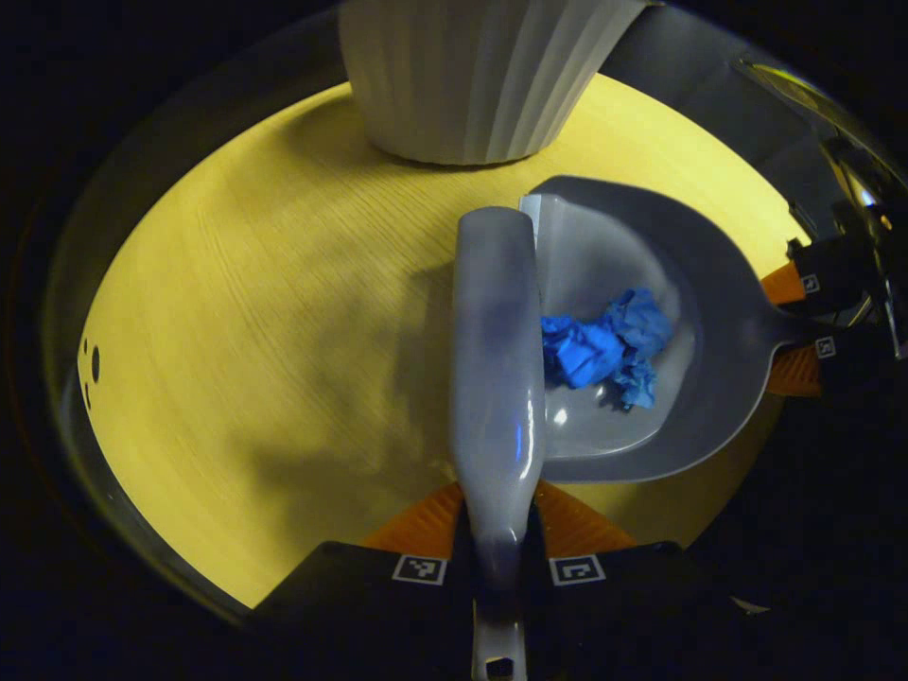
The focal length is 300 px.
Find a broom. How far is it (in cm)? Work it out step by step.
Location: (497, 359)
Endpoints: (451, 445), (543, 443)
Apparent size = sqrt((543 - 451)**2 + (445 - 443)**2) = 92 px
Real size ~ 3.6 cm
Depth = focal length * real size / apparent size = 300 * 3.6 / 92 = 11.7 cm
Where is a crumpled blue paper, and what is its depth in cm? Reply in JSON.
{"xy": [603, 349], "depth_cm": 16.3}
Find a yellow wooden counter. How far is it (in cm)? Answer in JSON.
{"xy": [272, 359], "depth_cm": 16.0}
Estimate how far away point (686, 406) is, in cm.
17.7
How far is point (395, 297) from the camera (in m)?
0.18
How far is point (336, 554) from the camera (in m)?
0.06
